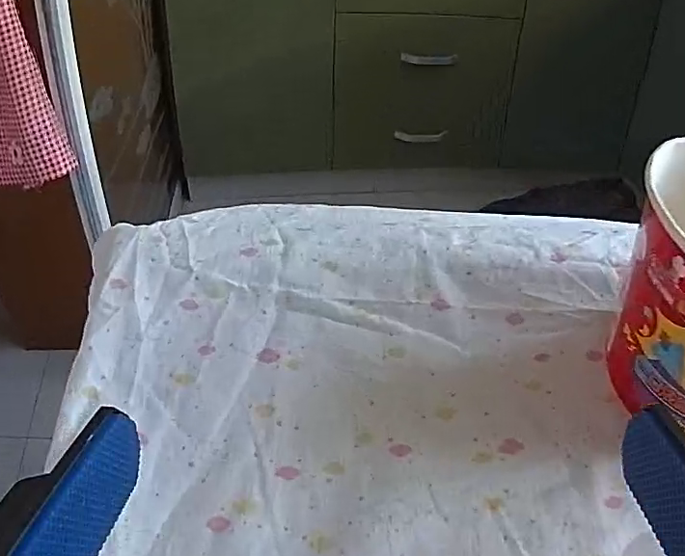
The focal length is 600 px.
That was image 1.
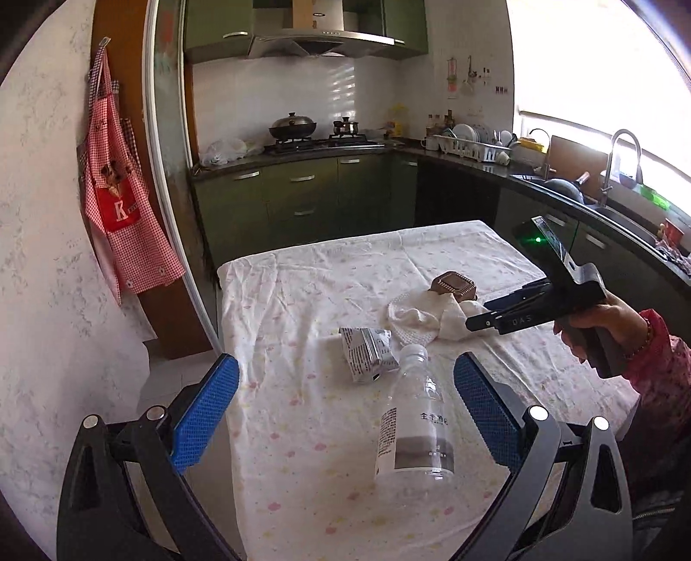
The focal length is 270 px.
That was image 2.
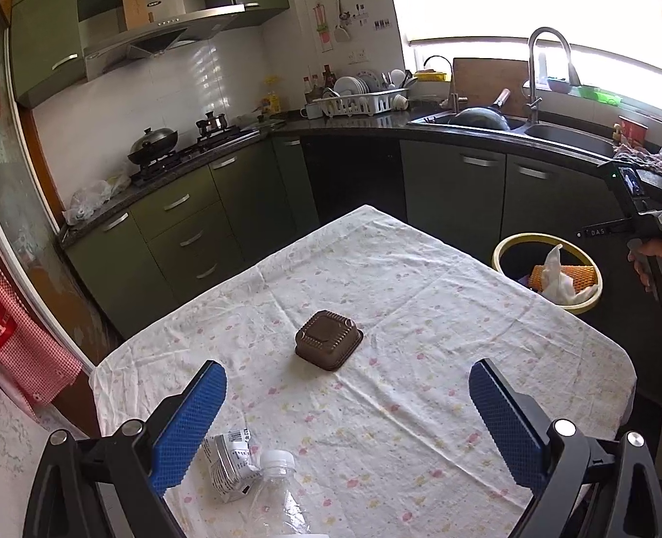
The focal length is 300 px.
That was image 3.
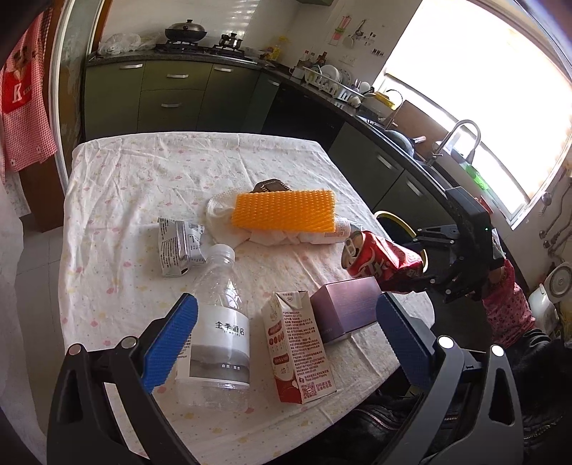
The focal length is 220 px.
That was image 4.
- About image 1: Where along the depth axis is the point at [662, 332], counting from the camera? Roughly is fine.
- 22 cm
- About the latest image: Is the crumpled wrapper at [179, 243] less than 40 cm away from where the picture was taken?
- Yes
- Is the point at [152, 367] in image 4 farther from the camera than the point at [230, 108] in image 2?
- No
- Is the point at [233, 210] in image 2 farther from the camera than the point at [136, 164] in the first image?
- Yes
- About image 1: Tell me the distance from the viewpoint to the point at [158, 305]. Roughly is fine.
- 29 cm
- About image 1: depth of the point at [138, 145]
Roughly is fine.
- 117 cm
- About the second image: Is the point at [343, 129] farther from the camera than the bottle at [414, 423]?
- Yes
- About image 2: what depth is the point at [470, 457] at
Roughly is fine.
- 20 cm
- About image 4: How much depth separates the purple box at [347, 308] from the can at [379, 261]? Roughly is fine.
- 5 cm
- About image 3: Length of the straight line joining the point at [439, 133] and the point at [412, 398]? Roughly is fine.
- 85 cm
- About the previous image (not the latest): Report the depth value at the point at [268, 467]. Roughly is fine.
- 22 cm
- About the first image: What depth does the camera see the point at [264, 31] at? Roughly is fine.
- 129 cm
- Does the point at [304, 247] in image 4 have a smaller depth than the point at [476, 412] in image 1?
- No
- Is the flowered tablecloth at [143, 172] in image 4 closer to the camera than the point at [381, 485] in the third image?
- No
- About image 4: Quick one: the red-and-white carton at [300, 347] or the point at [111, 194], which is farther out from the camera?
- The point at [111, 194]
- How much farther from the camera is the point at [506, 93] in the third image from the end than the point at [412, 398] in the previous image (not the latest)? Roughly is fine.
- 83 cm
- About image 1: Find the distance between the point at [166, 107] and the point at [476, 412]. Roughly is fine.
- 137 cm
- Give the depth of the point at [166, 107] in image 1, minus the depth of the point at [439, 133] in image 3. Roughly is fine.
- 58 cm
